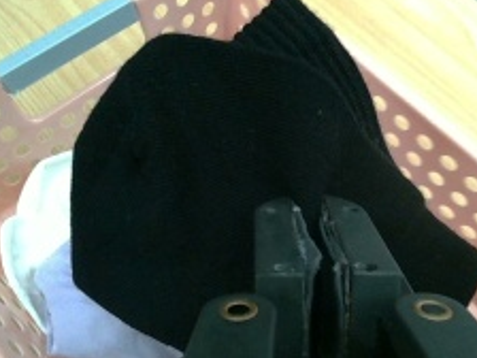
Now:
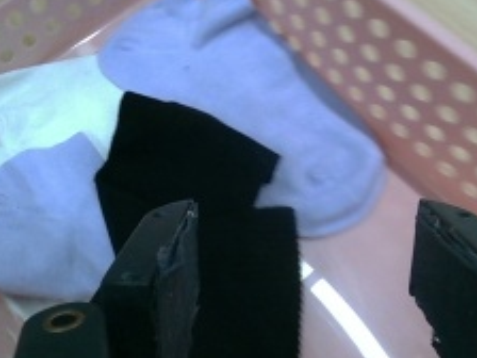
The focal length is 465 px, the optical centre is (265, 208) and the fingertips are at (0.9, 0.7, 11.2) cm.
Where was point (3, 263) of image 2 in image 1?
[79, 337]
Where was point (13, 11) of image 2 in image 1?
[90, 99]
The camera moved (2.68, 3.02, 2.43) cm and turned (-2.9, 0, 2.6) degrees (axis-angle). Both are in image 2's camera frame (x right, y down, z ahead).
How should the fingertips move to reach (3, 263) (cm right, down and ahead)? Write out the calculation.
Match in image 1: (79, 337)
Lens distortion: small
With the camera's turn undone = (79, 337) rotated by (2.9, 0, -2.6) degrees = (87, 320)
Disparity in x = 87 - 3 = 84 px
Pixels from centre = 87 - 265 = -178 px
Depth = (focal length * move right - pixels from centre * move ahead) / disparity = (465 * 2.68 - (-178) * 2.43) / 84 = (1246.2 - (-432.54)) / 84 = 1678.74 / 84 = 20.0 cm
Right of the camera = (x - centre x) * depth / focal length = (3 - 265) * 20.0 / 465 = -11.3 cm
Down from the camera = (y - centre y) * depth / focal length = (263 - 208) * 20.0 / 465 = 2.4 cm
From the fingertips = (right, down, depth) - fingertips = (-11.3, 2.4, 20.0) - (0.9, 0.7, 11.2) = (-12.2, 1.7, 8.8) cm
Between the fingers? no
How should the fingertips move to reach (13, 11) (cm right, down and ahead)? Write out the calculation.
Match in image 1: (90, 99)
Lens distortion: small
With the camera's turn undone = (90, 99) rotated by (2.9, 0, -2.6) degrees = (82, 82)
Disparity in y = 82 - 11 = 71 px
Pixels from centre = 82 - 208 = -126 px
Depth = (focal length * move down - pixels from centre * move ahead) / disparity = (465 * 3.02 - (-126) * 2.43) / 71 = (1404.3 - (-306.18)) / 71 = 1710.48 / 71 = 24.1 cm
Right of the camera: about -13.2 cm
Down from the camera: about -10.3 cm
From the fingertips = (right, down, depth) - fingertips = (-13.2, -10.3, 24.1) - (0.9, 0.7, 11.2) = (-14.1, -11.0, 12.9) cm
Between the fingers? no
